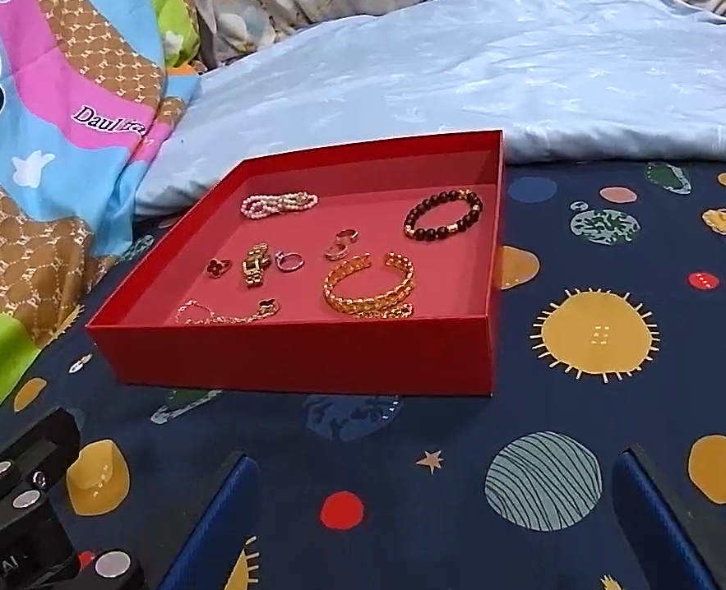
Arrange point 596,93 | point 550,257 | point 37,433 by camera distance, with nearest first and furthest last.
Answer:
point 37,433 < point 550,257 < point 596,93

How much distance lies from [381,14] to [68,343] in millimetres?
1041

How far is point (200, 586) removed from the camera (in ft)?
0.257

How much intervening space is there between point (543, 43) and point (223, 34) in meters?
0.782

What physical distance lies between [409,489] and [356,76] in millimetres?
611

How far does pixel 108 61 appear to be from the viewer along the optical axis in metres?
0.646

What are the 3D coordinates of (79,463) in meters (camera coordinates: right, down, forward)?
(-0.168, 0.092, 0.252)

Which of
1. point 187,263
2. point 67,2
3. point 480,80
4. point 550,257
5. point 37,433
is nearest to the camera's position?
point 37,433

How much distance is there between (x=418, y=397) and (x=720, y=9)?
3.926 ft

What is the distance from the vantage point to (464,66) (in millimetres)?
631

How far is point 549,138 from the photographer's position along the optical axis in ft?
1.349

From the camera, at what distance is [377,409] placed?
0.806 ft

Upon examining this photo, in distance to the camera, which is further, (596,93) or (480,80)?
(480,80)

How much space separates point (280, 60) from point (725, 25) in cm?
94.3

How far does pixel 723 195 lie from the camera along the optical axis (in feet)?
1.128

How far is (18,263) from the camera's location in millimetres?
412

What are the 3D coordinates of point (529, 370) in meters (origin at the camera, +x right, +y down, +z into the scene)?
(0.083, 0.038, 0.244)

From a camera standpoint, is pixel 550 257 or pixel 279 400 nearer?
pixel 279 400

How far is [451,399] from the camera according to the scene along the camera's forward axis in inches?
9.42

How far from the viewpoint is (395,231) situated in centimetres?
38.6

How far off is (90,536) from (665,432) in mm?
289

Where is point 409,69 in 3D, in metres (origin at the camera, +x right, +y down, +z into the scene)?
(0.056, -0.318, 0.669)

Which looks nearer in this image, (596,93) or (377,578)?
(377,578)
